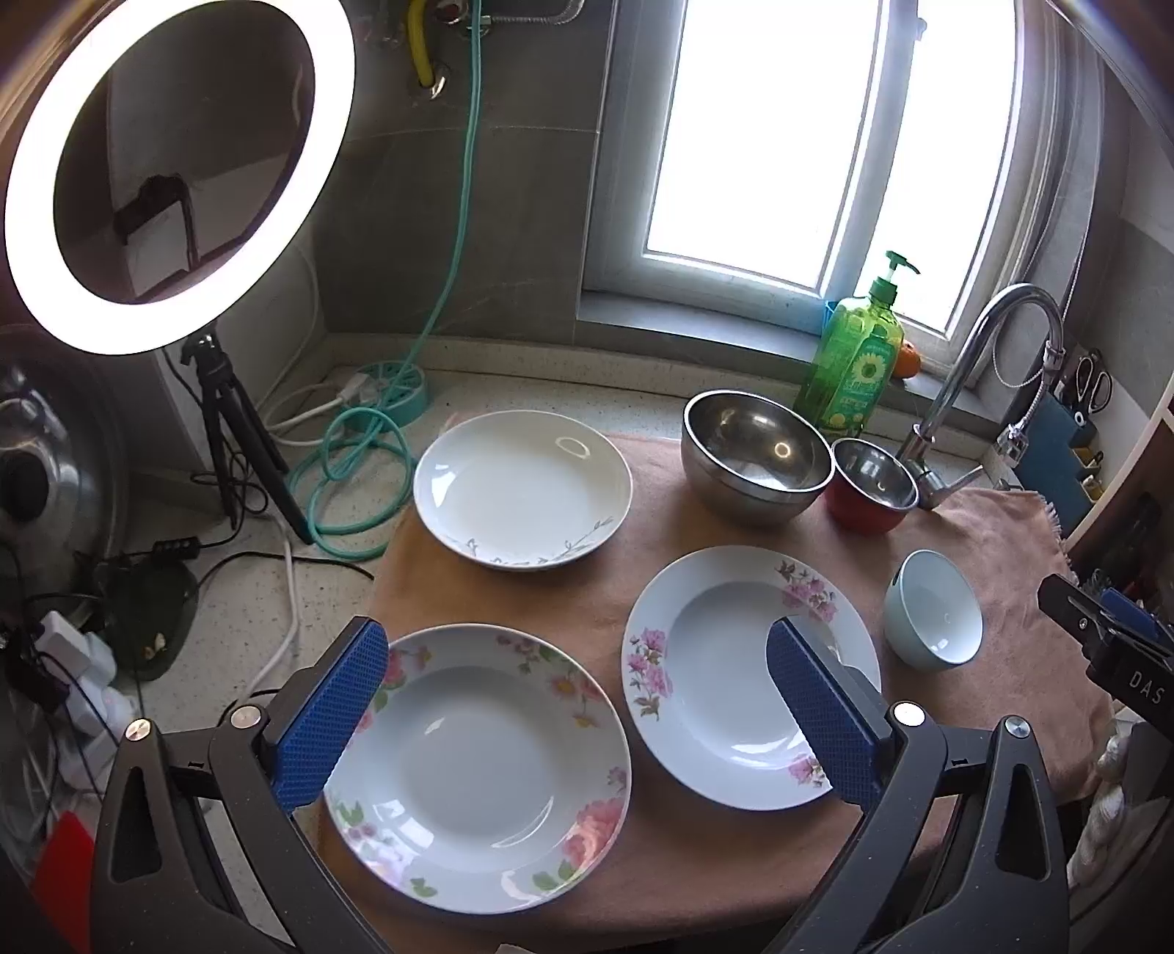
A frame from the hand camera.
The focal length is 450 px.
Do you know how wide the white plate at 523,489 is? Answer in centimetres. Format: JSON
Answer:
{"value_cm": 17.0}
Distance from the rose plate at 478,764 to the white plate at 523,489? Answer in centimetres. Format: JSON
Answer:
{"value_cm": 21.8}
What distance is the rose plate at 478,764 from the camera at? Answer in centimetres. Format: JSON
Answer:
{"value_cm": 21.9}
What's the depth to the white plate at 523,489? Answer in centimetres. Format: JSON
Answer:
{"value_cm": 37.0}
